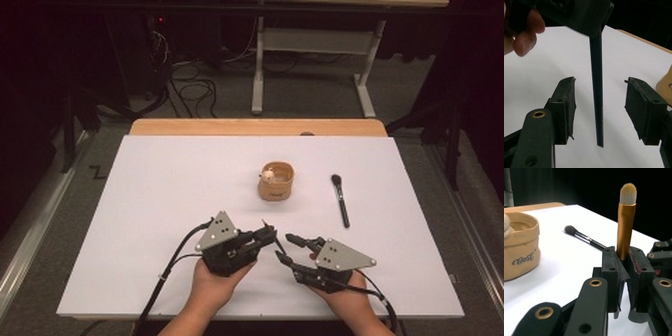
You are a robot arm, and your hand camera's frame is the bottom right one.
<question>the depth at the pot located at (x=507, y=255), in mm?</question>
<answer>211mm.</answer>
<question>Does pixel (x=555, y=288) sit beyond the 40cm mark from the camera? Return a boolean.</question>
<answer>False</answer>
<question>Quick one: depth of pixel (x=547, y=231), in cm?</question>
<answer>38.1cm.</answer>
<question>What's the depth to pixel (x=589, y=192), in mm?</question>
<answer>1108mm.</answer>
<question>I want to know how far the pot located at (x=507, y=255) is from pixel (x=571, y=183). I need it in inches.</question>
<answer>45.5in.</answer>
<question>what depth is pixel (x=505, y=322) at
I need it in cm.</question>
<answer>18.5cm.</answer>
